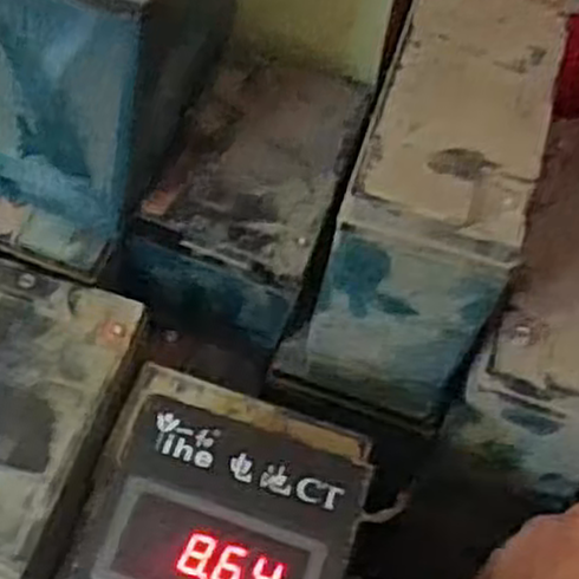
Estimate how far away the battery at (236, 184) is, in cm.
54.3
